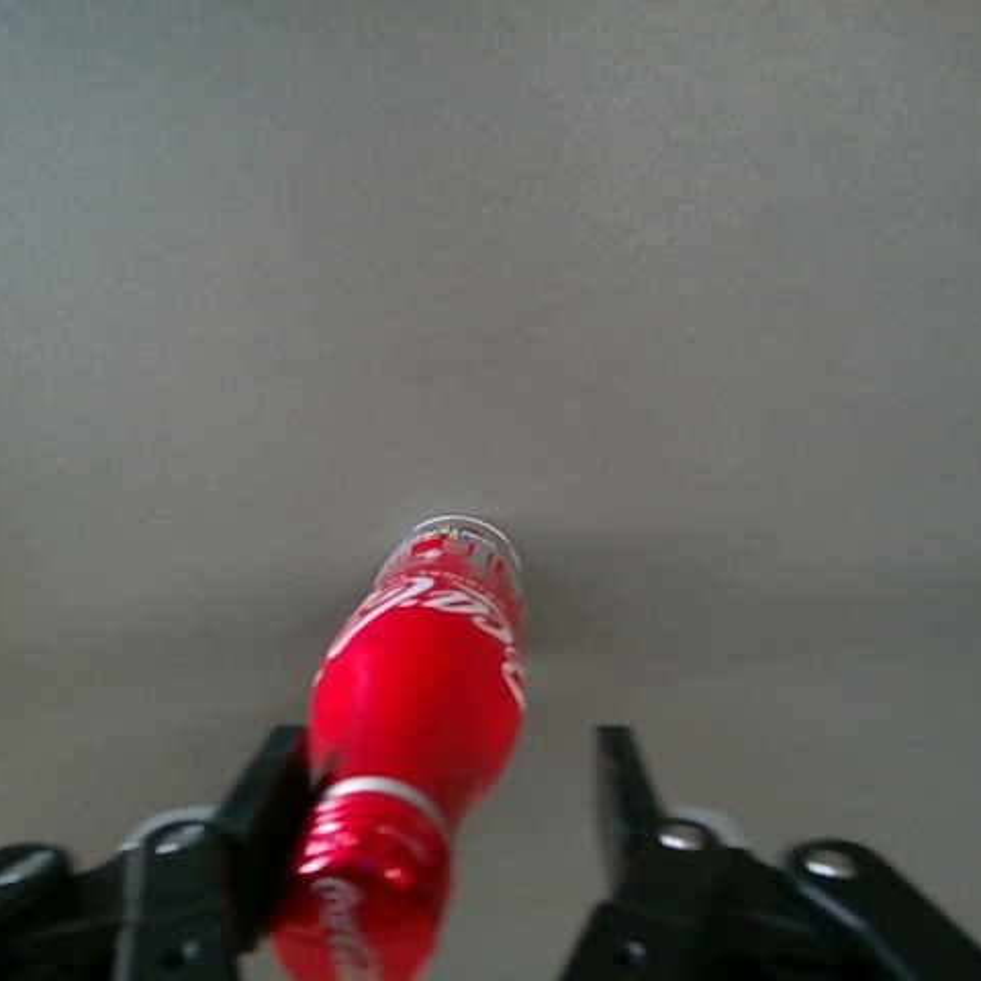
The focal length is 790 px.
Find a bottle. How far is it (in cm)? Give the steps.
Location: (415, 706)
Endpoints: (307, 734), (499, 771)
Size in the image = √((499 - 307)² + (771 - 734)²) = 196 px
True size ≈ 3.8 cm
Distance = focal length × true size / size in the image = 790 × 3.8 / 196 = 15.3 cm
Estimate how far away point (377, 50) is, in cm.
26.3
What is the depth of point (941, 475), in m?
0.285
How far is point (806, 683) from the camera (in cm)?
29.9
